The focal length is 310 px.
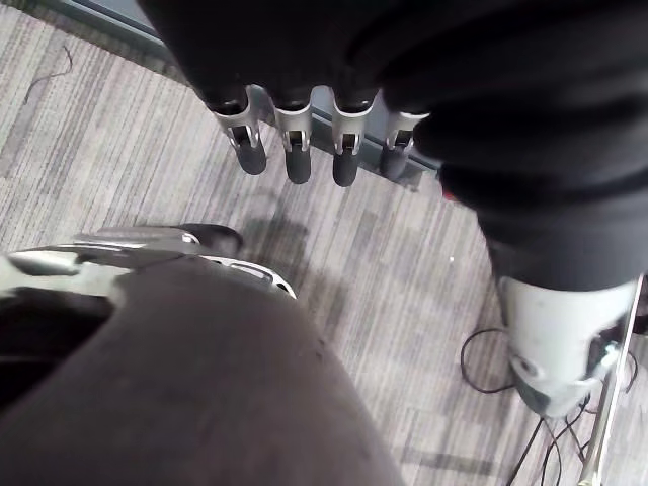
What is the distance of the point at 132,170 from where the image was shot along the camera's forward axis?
1.655ft

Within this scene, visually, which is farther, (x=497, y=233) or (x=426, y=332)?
(x=426, y=332)

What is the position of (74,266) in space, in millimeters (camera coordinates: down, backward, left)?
(6, -126, 106)

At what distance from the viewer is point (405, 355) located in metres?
0.636

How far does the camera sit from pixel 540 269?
7.4 centimetres

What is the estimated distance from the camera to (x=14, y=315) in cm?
9.4

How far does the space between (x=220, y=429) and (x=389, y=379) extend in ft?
2.017

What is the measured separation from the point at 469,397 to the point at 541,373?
69.2 centimetres

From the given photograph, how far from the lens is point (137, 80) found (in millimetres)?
502

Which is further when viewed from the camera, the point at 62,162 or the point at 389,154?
the point at 62,162

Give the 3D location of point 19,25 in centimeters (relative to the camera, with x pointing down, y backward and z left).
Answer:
(-34.8, -45.9, 48.6)

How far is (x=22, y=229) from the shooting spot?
1.539 ft

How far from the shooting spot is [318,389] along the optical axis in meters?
0.104

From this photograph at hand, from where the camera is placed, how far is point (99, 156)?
493 millimetres

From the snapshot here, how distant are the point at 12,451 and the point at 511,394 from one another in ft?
2.816

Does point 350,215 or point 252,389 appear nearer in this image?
point 252,389

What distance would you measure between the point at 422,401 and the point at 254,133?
2.197ft

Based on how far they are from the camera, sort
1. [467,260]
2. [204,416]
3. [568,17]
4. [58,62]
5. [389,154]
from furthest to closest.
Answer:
[467,260] > [58,62] > [389,154] > [204,416] > [568,17]

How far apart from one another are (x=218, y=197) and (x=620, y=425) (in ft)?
3.733

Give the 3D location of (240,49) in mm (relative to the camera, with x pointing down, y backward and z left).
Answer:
(-48, -73, 22)

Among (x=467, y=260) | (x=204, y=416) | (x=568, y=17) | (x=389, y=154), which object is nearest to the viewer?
(x=568, y=17)

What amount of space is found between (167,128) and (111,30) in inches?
5.56

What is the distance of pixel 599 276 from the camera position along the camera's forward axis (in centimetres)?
6.9
